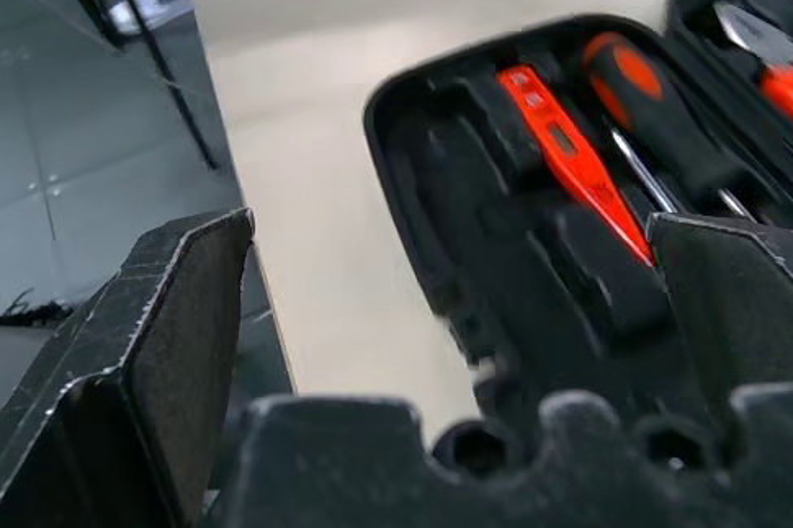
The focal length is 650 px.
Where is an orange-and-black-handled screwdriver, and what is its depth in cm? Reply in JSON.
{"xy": [636, 92], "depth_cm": 26.3}
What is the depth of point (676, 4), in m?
0.30
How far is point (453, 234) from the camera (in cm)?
24.7
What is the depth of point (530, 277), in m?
0.24
